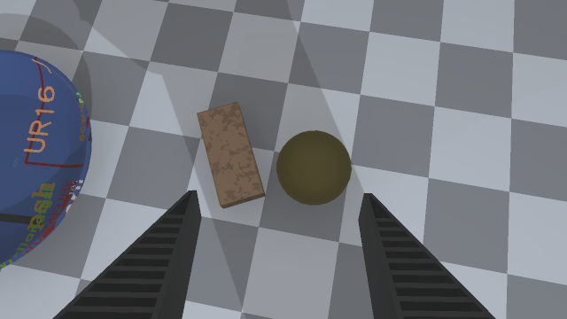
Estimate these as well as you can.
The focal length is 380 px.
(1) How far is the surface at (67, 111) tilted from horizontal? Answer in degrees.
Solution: 31
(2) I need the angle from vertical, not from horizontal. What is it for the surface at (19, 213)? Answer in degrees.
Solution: 90
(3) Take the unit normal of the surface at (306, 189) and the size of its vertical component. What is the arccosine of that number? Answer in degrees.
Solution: 49
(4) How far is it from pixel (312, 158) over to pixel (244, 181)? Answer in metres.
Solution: 0.045
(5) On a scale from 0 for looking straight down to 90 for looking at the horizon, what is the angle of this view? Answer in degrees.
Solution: 16
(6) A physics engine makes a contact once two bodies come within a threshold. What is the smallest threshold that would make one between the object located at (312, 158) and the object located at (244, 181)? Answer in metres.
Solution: 0.010
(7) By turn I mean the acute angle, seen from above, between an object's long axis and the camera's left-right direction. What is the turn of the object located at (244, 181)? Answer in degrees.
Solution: 73
